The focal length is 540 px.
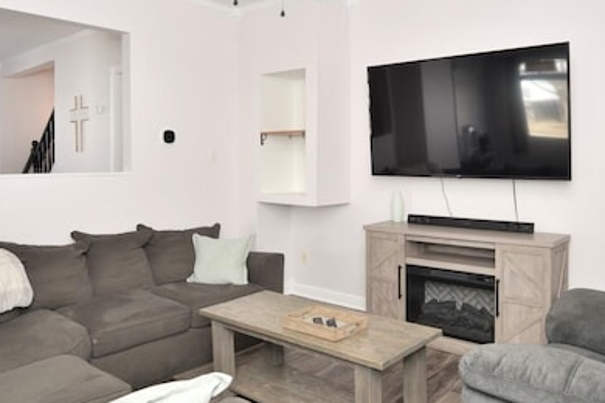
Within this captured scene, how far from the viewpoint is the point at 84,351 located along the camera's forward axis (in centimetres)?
284

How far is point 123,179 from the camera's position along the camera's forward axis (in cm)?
422

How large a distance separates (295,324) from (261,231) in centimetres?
250

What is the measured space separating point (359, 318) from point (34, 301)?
191 centimetres

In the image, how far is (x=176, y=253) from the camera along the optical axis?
157 inches

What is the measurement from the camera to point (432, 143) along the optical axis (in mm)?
4036

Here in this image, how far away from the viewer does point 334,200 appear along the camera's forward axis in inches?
180

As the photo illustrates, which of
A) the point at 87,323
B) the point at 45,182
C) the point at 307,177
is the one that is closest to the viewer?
the point at 87,323

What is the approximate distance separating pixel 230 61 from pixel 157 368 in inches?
112

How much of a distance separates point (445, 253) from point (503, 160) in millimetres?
780

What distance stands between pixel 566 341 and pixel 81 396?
1980 millimetres

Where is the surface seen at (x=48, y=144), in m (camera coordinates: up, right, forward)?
(0.71, -3.15, 6.87)

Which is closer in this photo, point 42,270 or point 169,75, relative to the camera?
point 42,270

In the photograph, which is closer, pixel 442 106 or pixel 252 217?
pixel 442 106

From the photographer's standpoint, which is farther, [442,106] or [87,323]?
[442,106]

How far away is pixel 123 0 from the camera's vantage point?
4.12 meters

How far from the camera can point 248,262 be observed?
12.8ft

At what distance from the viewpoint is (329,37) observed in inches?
174

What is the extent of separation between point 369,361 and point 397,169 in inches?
90.7

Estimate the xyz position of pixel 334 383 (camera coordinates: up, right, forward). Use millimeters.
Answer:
(-1002, 179, 3024)

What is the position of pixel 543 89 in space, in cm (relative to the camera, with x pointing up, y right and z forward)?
(74, 158, 345)

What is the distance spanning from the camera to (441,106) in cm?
394

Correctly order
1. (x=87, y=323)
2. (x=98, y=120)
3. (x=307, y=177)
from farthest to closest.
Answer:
(x=98, y=120), (x=307, y=177), (x=87, y=323)
